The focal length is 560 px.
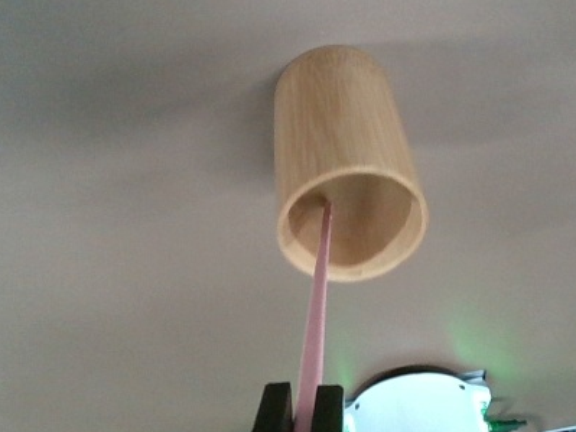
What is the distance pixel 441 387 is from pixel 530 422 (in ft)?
0.74

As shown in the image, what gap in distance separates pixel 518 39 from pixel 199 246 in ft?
0.96

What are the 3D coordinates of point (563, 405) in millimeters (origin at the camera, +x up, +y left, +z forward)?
(-253, -368, 713)

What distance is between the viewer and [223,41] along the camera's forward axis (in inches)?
13.86

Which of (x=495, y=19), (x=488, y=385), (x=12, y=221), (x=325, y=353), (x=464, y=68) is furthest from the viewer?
(x=488, y=385)

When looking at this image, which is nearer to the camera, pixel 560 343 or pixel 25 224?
pixel 25 224

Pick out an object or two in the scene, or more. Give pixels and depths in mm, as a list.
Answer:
- chopstick [316,292]: 225 mm
- brown cup [347,148]: 274 mm

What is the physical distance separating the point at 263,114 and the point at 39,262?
0.24 m

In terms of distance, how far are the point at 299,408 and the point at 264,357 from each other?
451 millimetres

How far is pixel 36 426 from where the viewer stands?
675mm

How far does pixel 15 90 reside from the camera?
14.69 inches

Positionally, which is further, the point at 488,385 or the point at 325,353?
the point at 488,385

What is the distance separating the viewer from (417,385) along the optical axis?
0.61m

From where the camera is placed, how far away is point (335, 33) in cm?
35.0

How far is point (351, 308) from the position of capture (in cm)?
54.8

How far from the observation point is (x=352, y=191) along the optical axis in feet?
1.19

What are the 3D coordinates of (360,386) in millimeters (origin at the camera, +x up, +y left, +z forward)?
(-199, -85, 651)

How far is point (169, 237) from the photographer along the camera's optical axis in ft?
1.54
